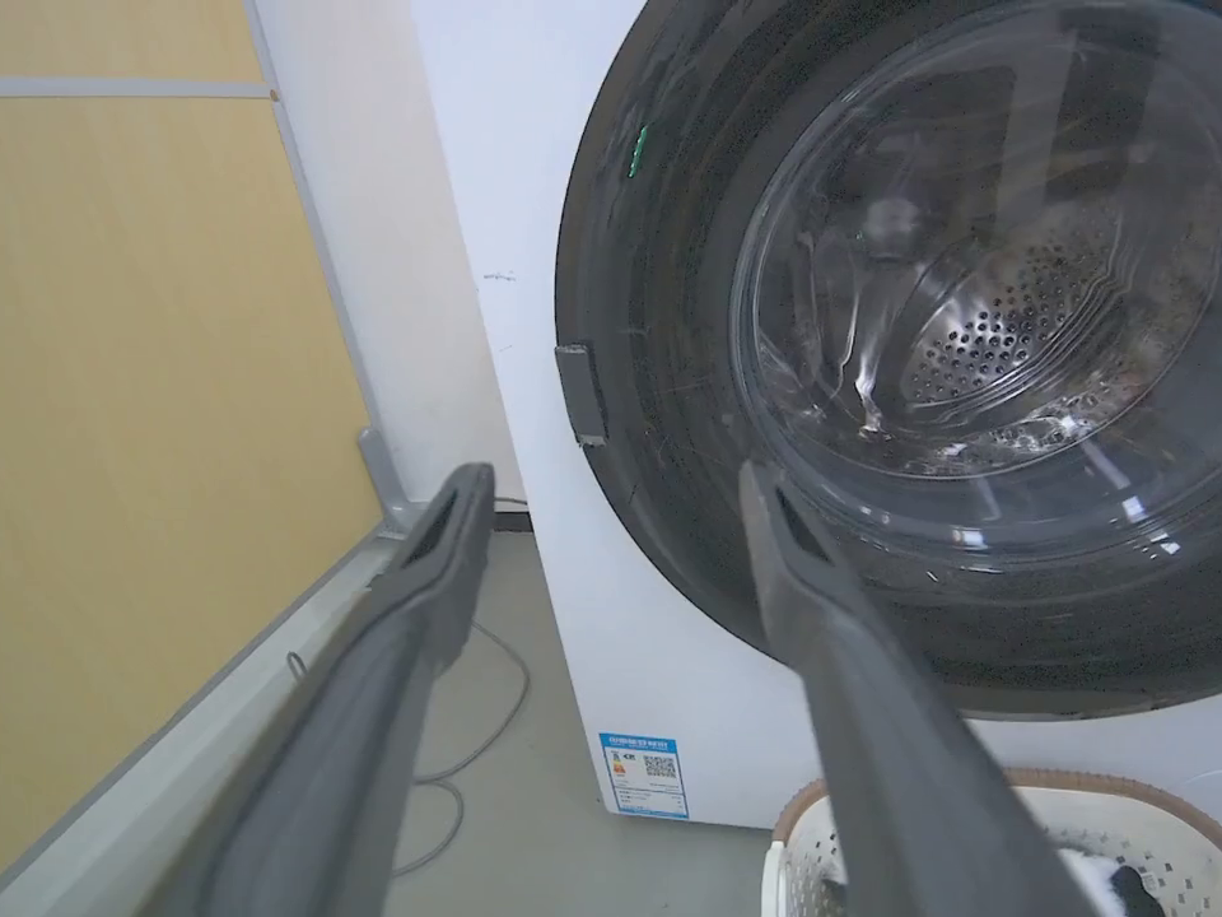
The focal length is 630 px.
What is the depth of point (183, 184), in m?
0.767
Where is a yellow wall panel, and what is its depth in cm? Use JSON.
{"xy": [75, 381], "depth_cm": 65.6}
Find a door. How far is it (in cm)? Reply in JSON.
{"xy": [648, 381], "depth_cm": 37.4}
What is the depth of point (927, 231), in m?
0.359
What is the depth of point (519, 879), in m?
0.600
